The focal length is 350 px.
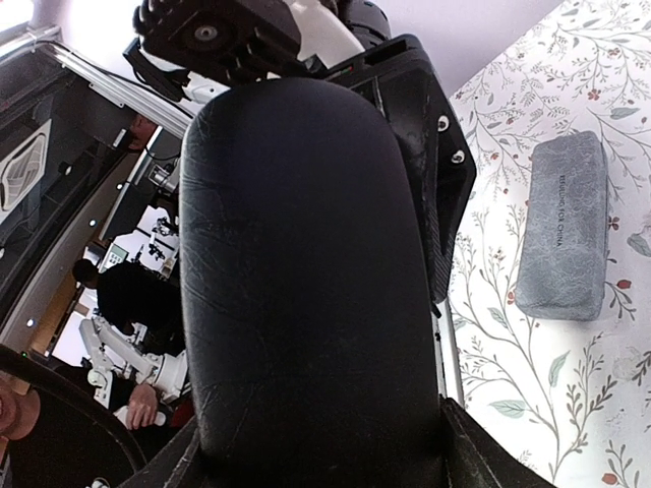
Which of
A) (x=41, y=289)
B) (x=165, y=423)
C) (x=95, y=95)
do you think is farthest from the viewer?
(x=41, y=289)

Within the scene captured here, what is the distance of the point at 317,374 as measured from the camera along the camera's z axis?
7.0 centimetres

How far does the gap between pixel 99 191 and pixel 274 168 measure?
5065mm

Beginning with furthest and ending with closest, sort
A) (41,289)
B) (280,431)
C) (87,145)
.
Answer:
(87,145) > (41,289) > (280,431)

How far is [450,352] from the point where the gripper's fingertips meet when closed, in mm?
229

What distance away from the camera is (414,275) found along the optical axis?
0.082m

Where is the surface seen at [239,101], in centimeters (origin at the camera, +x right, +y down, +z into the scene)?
(-2.2, -3.6, 8.1)

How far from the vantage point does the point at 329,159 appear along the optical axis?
8.0 cm

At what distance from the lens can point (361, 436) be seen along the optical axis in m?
0.069

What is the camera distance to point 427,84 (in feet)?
0.364

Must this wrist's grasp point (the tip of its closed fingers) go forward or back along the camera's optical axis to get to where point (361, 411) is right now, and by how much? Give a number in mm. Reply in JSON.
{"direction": "back", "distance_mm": 23}

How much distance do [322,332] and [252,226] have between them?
0.028m

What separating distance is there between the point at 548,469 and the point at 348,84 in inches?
10.08

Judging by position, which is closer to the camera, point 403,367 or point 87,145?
point 403,367

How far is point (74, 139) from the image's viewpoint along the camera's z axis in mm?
3250

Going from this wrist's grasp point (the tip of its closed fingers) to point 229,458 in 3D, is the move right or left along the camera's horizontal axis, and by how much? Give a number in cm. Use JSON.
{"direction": "left", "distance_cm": 2.3}

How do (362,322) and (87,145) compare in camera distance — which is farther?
(87,145)

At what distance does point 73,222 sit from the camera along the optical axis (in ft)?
11.937

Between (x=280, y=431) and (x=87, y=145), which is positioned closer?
(x=280, y=431)

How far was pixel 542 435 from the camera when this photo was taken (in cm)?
18.0

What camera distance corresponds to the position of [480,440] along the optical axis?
66 millimetres

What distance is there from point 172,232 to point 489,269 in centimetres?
381.3

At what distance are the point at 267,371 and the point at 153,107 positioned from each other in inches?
28.73

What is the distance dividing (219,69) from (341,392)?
4.30 inches

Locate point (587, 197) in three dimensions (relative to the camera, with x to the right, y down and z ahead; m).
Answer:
(0.194, -0.033, 0.207)

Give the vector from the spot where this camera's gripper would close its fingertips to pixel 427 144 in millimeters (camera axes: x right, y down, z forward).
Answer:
(31, -84, 12)

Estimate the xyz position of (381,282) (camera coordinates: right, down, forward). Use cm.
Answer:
(1.2, 0.9, 7.8)
